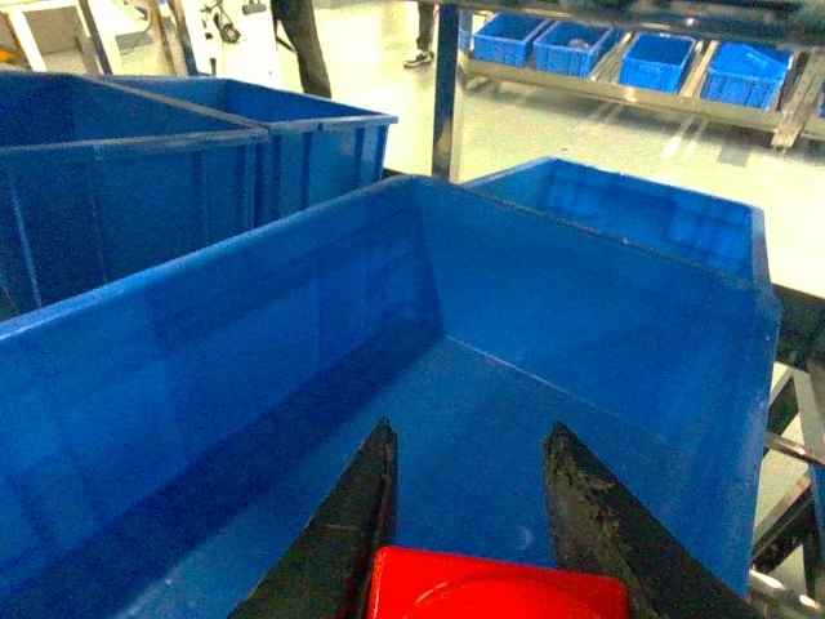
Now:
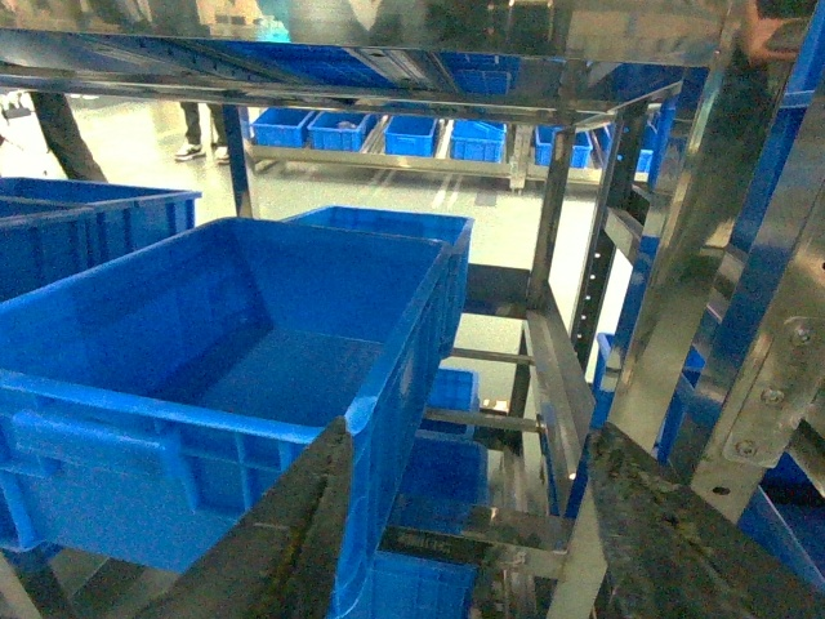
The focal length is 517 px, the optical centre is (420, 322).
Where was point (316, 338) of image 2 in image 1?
[498, 367]
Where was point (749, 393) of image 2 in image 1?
out of view
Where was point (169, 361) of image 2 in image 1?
[296, 374]
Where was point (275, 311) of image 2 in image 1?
[450, 314]
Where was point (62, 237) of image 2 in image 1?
[227, 166]
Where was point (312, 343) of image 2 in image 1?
[491, 376]
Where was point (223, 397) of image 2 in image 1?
[352, 449]
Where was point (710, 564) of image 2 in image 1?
on the gripper
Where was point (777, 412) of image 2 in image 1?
out of view
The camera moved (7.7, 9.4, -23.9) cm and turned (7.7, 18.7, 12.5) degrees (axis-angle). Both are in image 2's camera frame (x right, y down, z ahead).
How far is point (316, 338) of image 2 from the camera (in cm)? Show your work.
In image 1: (498, 367)
Lens distortion: small
With the camera's turn undone = (498, 367) rotated by (-7.7, -18.7, -12.5) degrees = (345, 439)
Shift in y = 439 − 338 = 101 px
Pixels from centre = 439 − 322 = 117 px
Depth = (focal length × move down − pixels from centre × move ahead) / shift = (517 × 9.4 − 117 × (-23.9)) / 101 = (4859.8 − (-2796.3)) / 101 = 7656.1 / 101 = 75.8 cm
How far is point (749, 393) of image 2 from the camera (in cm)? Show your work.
In image 1: out of view, so can't triangulate
Depth ≈ 37.0 cm
